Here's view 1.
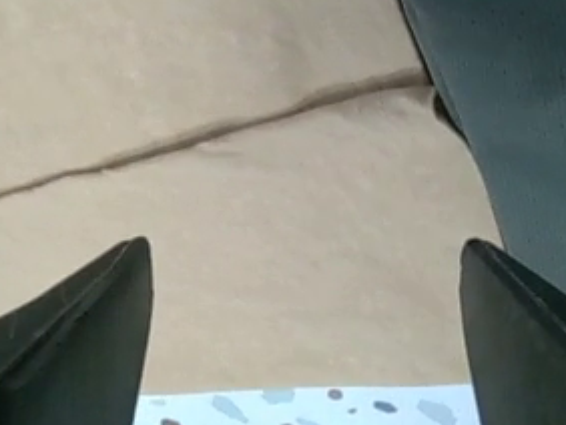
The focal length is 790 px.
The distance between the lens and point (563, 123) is 16.5 cm.
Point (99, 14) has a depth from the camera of 21.6 cm.
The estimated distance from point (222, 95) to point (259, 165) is 2.7 cm.
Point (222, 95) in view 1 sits 22.5 cm from the camera.
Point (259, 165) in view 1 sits 24.1 cm from the camera.
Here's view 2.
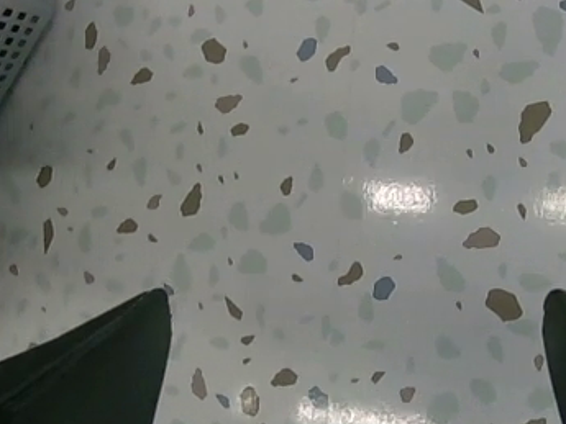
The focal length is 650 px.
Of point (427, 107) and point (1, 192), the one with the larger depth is point (1, 192).
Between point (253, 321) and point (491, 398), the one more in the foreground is point (491, 398).
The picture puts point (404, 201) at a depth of 37.4 cm.
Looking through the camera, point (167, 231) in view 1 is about 27.8 cm away.
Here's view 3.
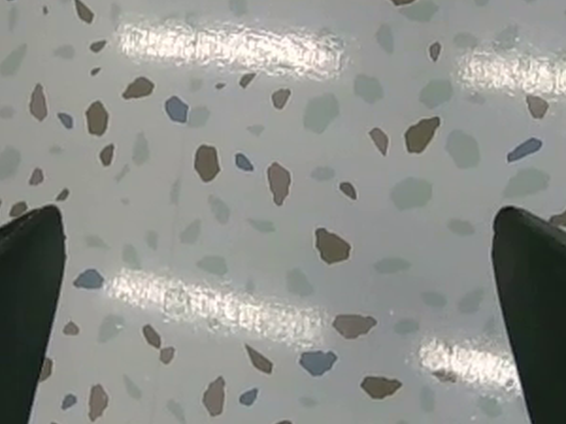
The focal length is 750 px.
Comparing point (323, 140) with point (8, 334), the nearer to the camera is point (8, 334).
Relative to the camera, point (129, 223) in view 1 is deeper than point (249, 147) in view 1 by 4.4 cm.
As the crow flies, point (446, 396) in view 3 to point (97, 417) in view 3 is 19.1 cm.
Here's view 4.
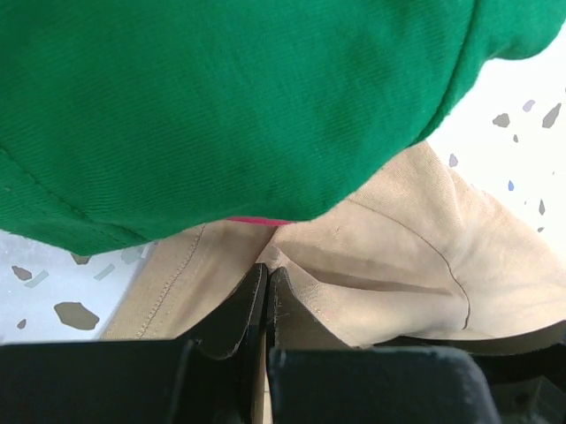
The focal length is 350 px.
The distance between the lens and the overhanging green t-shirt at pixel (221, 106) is 5.1 cm.
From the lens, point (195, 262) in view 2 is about 44.5 cm away.
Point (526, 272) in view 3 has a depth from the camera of 13.2 cm.
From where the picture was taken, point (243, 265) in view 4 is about 19.9 cm away.
